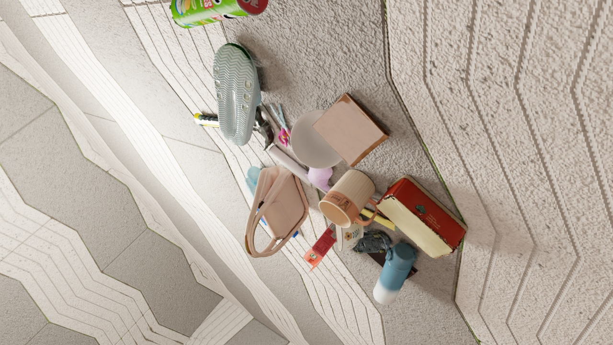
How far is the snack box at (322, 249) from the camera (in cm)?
125.4
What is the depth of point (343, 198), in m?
0.919
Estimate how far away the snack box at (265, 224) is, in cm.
149.0
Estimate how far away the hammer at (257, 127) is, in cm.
117.4
